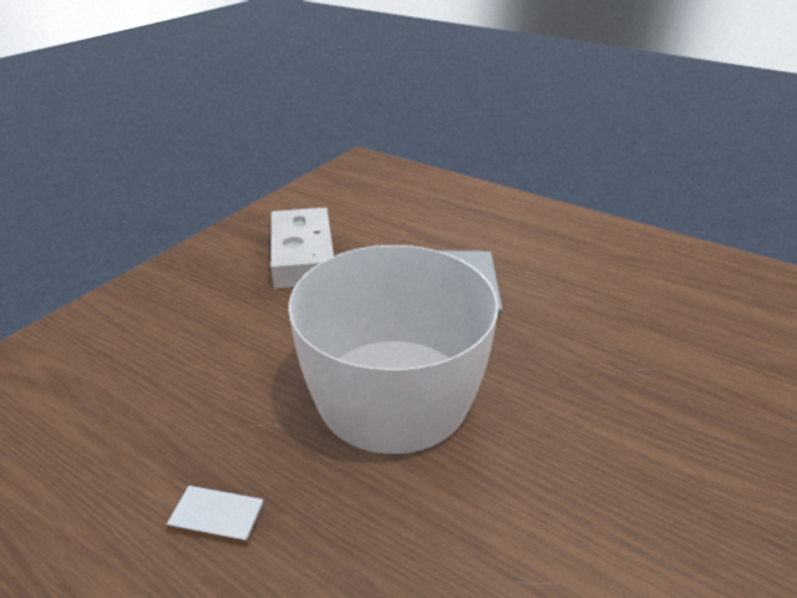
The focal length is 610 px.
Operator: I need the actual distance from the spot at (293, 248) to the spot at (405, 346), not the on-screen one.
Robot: 0.194 m.
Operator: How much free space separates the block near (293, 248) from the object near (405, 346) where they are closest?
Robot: 0.112 m.
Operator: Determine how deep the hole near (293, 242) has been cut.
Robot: 0.008 m.
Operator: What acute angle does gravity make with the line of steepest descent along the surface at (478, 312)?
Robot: 5 degrees.
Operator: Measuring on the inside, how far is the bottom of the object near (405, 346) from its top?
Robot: 0.103 m.
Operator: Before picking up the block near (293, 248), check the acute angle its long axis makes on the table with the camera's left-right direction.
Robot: 81 degrees.
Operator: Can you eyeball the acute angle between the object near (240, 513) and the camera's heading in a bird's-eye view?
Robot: 78 degrees.
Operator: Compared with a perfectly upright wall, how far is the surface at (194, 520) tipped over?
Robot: 90 degrees.
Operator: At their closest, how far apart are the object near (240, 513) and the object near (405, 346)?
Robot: 0.080 m.
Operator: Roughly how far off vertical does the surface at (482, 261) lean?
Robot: 90 degrees.
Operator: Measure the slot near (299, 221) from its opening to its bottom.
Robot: 0.008 m.
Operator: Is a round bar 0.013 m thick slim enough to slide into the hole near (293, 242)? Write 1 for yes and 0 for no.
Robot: 1
